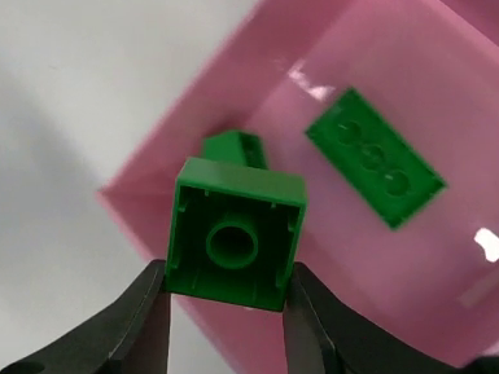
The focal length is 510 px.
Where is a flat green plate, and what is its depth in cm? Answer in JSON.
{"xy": [375, 157], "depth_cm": 23.6}
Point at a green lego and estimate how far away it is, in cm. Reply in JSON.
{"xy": [236, 233], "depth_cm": 14.0}
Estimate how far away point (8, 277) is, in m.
0.340
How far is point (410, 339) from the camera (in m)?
0.238
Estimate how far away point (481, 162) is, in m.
0.228
